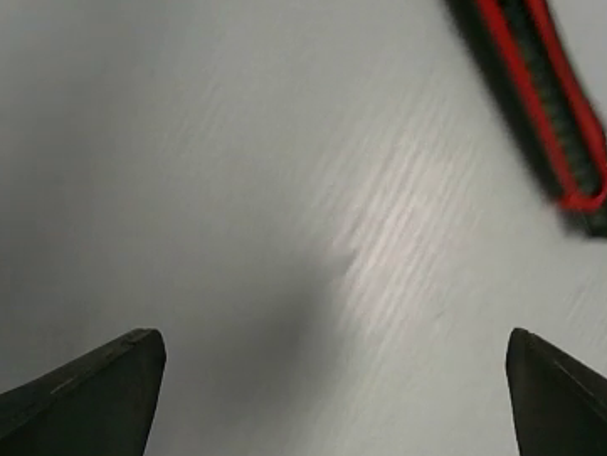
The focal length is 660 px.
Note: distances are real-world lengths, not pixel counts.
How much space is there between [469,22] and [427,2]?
19mm

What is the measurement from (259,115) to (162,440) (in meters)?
0.132

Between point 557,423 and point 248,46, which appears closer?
point 557,423

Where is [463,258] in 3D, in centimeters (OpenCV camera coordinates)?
(6.7, 1.3, 27.0)

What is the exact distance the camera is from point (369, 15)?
0.874ft

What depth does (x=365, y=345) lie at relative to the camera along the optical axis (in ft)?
0.873

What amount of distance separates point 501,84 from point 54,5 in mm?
175

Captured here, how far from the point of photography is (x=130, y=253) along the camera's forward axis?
25.7cm

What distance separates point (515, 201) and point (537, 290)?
0.039 meters

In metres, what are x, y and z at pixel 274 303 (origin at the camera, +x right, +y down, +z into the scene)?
(-0.011, 0.030, 0.262)

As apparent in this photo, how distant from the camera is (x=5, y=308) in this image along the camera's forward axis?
252 mm

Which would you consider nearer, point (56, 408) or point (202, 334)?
point (56, 408)

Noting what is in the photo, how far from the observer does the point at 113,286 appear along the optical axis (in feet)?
0.840

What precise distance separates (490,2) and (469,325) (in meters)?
0.129

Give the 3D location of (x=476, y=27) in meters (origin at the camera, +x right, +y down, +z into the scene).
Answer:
(0.071, -0.082, 0.269)

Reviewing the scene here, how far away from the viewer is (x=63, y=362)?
25.4 cm

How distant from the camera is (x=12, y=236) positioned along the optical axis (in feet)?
0.829

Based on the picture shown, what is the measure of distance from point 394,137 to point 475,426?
0.126m

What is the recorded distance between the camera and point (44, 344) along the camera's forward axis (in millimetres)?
253

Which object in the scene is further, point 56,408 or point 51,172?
point 51,172

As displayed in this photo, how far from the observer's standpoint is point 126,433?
0.430 feet
